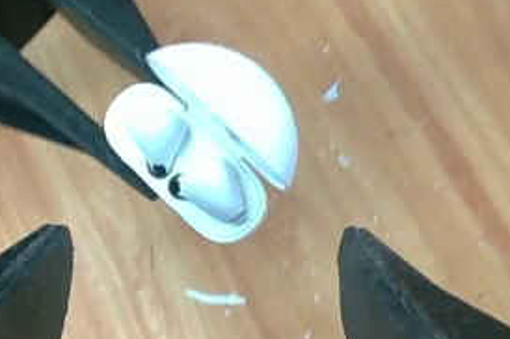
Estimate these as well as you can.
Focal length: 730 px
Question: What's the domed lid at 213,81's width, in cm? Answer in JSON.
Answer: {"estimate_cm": 1.7}

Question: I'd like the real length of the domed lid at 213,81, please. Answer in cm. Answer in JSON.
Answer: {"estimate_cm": 3.8}

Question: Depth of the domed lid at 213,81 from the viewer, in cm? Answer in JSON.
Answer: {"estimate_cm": 16.9}

